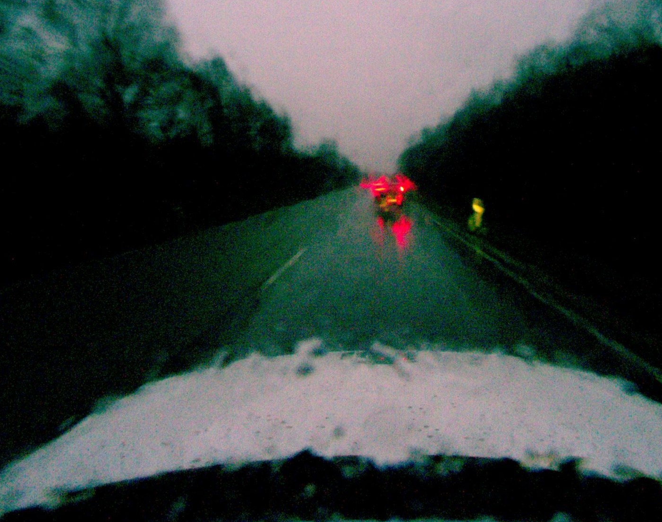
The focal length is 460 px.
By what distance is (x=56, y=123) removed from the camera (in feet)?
49.3

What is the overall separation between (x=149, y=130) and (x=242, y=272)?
1615 cm

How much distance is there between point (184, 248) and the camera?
431 inches

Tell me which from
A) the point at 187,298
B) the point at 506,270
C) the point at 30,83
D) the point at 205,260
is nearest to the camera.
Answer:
the point at 187,298

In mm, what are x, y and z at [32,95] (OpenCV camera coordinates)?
(-9851, -5486, 15455)

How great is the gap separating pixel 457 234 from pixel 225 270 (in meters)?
6.75

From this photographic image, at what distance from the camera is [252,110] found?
1554 inches

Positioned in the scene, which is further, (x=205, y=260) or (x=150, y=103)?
(x=150, y=103)

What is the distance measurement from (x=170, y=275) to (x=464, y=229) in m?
9.21

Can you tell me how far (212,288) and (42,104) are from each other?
1309 cm

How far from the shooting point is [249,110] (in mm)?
39340

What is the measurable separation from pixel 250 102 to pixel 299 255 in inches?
1308

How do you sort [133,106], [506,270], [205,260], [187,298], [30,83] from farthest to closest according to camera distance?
[133,106] → [30,83] → [205,260] → [506,270] → [187,298]

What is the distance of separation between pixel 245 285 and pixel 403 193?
17336mm

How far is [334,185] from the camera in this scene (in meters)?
64.2

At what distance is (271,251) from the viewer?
33.7ft

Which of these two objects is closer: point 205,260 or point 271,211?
point 205,260

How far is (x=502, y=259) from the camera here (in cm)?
889

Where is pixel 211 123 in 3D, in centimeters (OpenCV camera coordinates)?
(-800, -922, 3069)

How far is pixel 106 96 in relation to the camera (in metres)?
23.1

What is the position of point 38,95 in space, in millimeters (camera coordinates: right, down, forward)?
(-9880, -5583, 15777)

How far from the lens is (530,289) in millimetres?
6361

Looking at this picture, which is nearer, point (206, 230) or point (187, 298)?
point (187, 298)
